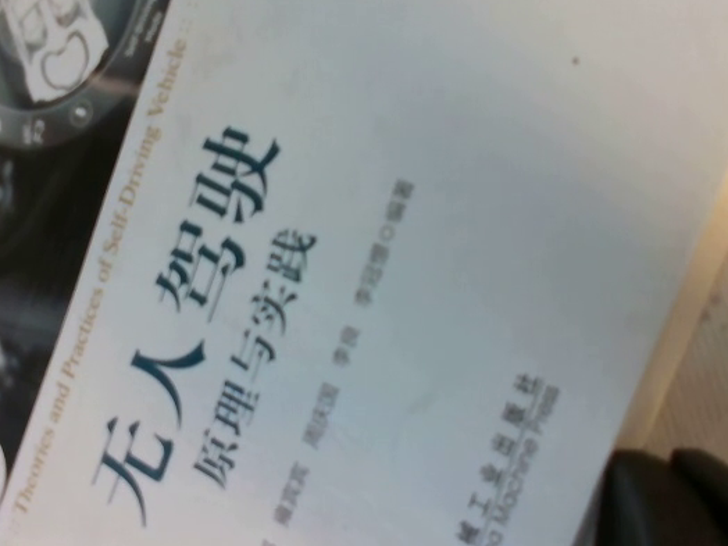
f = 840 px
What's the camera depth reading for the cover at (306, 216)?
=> 13.1 cm
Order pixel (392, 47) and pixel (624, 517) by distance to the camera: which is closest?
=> pixel (624, 517)
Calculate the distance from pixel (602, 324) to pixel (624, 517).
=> 2.5 cm
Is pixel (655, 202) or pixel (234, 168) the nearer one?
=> pixel (655, 202)
